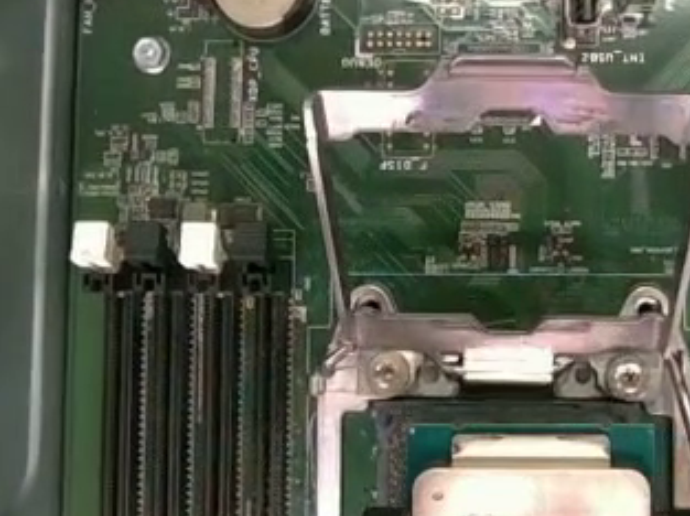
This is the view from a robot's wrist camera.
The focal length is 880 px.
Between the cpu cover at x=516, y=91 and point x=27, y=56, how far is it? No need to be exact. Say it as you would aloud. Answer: four inches
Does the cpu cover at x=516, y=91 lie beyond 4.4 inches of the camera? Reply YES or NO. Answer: YES
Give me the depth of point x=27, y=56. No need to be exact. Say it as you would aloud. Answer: seven inches
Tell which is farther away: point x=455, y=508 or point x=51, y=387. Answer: point x=51, y=387
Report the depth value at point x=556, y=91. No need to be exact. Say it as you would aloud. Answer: seven inches
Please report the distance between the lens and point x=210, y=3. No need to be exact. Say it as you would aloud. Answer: seven inches
